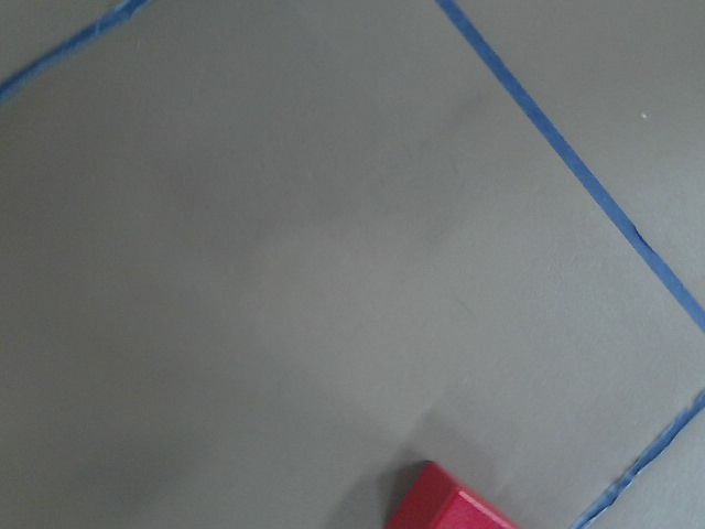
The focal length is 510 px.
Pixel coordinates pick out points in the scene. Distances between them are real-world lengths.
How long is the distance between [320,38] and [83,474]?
0.286 meters

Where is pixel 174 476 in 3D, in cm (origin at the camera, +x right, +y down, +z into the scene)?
(-9.8, 11.5, 28.1)

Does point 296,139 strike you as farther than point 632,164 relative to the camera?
No

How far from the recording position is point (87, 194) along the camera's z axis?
292 mm

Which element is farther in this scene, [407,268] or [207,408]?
[407,268]

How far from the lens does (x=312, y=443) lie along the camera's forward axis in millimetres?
291

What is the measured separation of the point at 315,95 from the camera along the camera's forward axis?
31.4cm

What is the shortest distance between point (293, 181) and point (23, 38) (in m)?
0.177

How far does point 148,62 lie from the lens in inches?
11.94

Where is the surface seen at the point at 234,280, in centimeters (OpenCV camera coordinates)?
(-6.9, 0.7, 29.6)

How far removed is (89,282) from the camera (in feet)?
0.942

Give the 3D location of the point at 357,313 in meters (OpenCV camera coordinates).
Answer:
(0.003, 0.027, 0.302)

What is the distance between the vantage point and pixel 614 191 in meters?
0.329

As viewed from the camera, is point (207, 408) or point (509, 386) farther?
point (509, 386)

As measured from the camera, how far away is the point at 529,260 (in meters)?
0.318

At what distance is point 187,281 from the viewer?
29.3 centimetres

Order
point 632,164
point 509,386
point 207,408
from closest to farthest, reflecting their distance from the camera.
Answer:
1. point 207,408
2. point 509,386
3. point 632,164

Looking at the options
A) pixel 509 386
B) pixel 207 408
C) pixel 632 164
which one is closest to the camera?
pixel 207 408

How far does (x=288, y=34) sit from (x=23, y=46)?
15.4cm

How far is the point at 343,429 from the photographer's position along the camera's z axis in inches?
11.59

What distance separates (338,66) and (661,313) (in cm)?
25.6

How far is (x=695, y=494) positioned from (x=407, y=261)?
0.755 ft

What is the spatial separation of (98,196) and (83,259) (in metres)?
0.037
